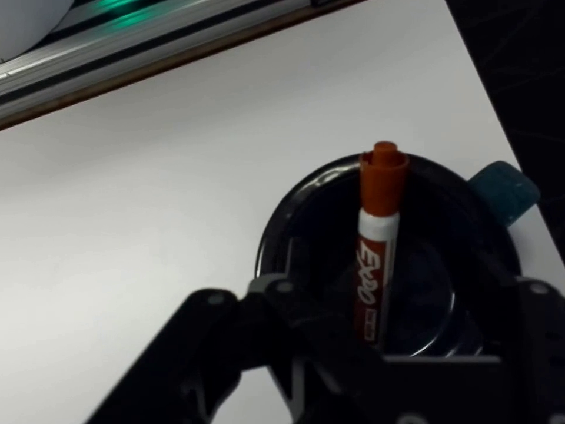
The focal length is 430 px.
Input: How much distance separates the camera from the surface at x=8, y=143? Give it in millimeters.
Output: 347 millimeters
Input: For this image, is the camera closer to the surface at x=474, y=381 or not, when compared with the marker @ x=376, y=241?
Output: yes
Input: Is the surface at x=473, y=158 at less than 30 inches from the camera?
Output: yes
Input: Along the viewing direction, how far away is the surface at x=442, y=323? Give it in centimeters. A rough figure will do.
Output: 21 centimeters
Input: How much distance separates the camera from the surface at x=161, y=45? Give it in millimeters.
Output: 318 millimeters
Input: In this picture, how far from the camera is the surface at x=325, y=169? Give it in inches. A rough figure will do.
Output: 7 inches
